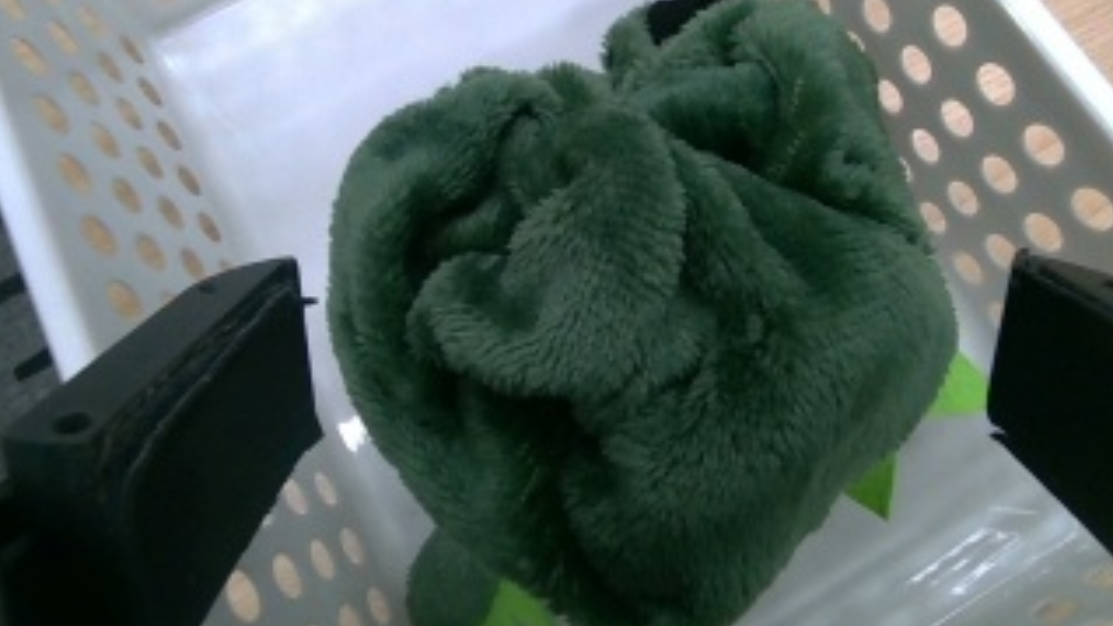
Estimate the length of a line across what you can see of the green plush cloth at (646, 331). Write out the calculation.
True size ~ 10.7 cm
Edge pixels: (370, 427), (929, 234)
Apparent size = sqrt((929 - 370)**2 + (427 - 234)**2) = 591 px
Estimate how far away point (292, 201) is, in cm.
20.4
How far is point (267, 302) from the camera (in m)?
0.09
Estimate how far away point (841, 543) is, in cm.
17.9
